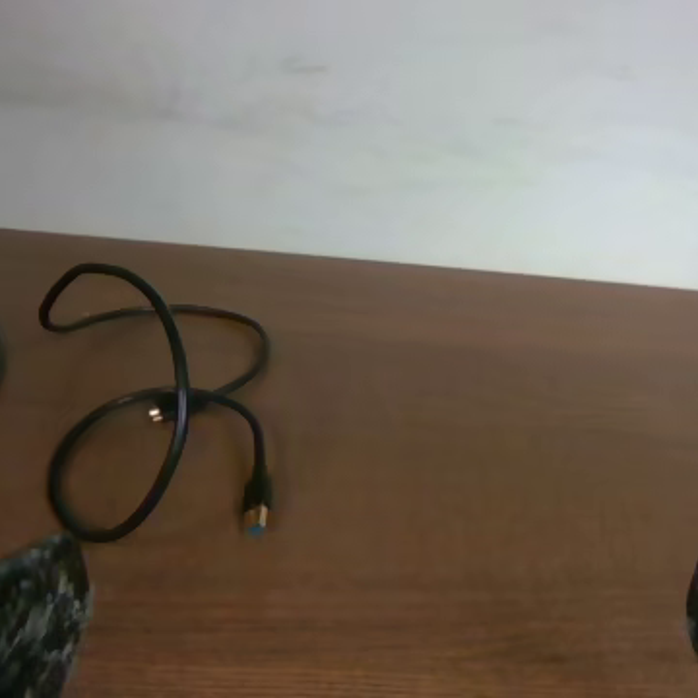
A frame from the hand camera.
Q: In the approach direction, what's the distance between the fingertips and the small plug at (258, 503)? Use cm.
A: About 18.4 cm
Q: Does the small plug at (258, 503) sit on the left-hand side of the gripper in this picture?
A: Yes
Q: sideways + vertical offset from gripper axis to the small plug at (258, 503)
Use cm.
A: 7.3 cm left, 14.0 cm down
